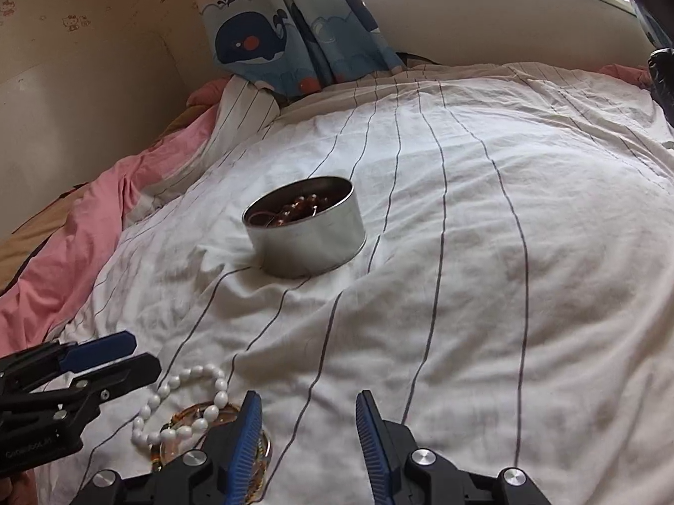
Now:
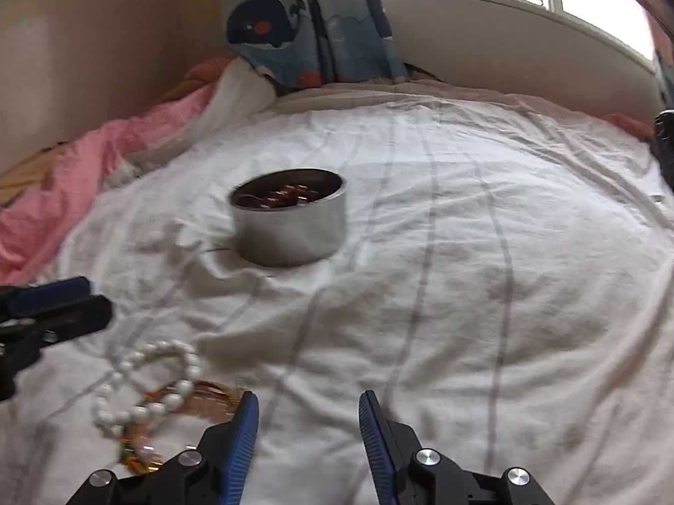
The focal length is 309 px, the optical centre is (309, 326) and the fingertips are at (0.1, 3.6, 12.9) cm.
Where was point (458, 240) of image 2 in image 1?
[471, 225]
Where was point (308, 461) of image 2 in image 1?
[338, 464]
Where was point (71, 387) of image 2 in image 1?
[118, 416]
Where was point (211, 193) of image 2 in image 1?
[229, 215]
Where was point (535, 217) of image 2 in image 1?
[547, 187]
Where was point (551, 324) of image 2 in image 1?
[573, 298]
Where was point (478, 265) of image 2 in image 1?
[493, 248]
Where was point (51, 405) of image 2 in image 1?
[101, 435]
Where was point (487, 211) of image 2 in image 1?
[498, 190]
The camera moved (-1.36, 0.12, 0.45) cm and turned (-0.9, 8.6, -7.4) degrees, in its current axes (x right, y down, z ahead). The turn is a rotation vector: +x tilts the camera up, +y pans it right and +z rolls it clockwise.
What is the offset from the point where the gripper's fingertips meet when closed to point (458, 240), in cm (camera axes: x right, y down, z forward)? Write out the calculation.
Same point in image 1: (471, 225)
Lens distortion: too large to triangulate
Depth ≈ 19.1 cm
Right of the camera ≈ 10.3 cm
Down from the camera ≈ -6.0 cm
Offset = (right, down, depth) − fingertips = (10.3, -6.0, 19.1) − (0.1, 3.6, 12.9) = (10.2, -9.6, 6.2) cm
Between the fingers? no
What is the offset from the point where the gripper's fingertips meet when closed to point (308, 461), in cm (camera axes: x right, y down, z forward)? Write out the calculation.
Same point in image 1: (338, 464)
Lens distortion: small
With the camera's turn undone = (338, 464) rotated by (0.9, -8.6, 7.4) degrees = (274, 458)
Shift in x = 274 − 308 = -34 px
Pixels from centre = 274 − 309 = -35 px
Depth = (focal length × move right − pixels from centre × move ahead) / shift = (309 × (-1.36) − (-35) × 0.45) / (-34) = (-420.24 − (-15.75)) / (-34) = -404.49 / (-34) = 11.9 cm
Right of the camera ≈ -0.1 cm
Down from the camera ≈ 5.6 cm
Offset = (right, down, depth) − fingertips = (-0.1, 5.6, 11.9) − (0.1, 3.6, 12.9) = (-0.2, 2.0, -1.0) cm
Between the fingers? maybe
